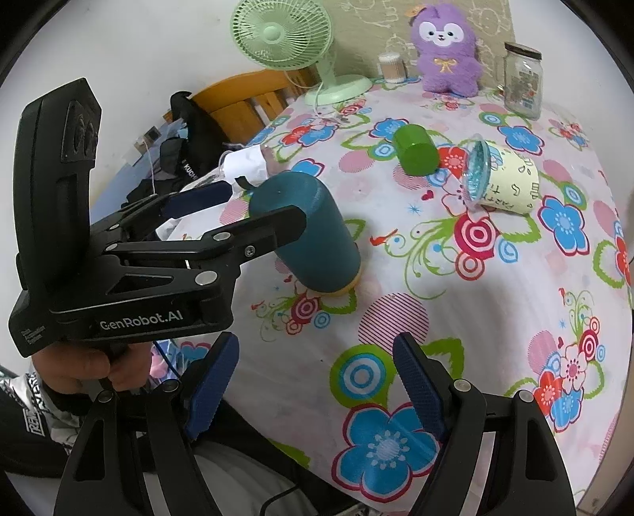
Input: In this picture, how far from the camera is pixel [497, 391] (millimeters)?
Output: 132 millimeters
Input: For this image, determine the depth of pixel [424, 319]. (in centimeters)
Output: 18.5 centimeters
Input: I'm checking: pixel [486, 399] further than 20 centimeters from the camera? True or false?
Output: false
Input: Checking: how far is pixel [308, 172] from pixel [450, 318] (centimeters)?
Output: 27.5 centimeters
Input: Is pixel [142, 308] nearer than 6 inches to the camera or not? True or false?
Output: true
